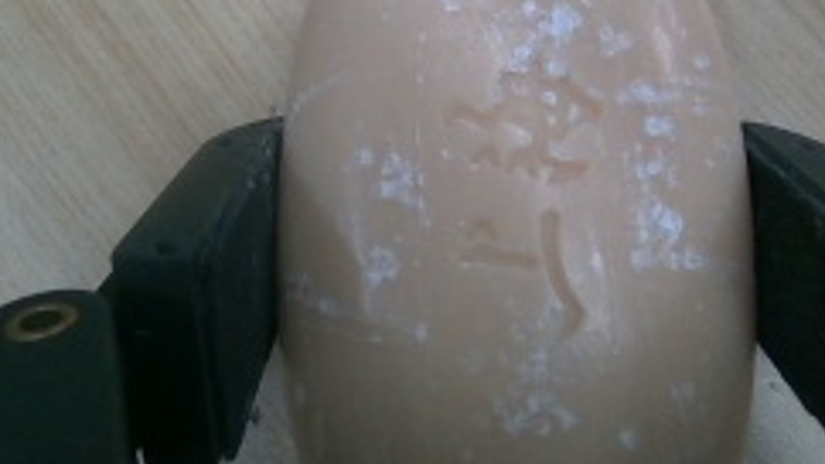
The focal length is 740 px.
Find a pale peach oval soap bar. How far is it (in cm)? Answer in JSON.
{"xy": [516, 329], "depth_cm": 6.8}
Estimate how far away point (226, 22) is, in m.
0.11
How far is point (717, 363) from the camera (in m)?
0.07
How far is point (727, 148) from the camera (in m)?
0.08
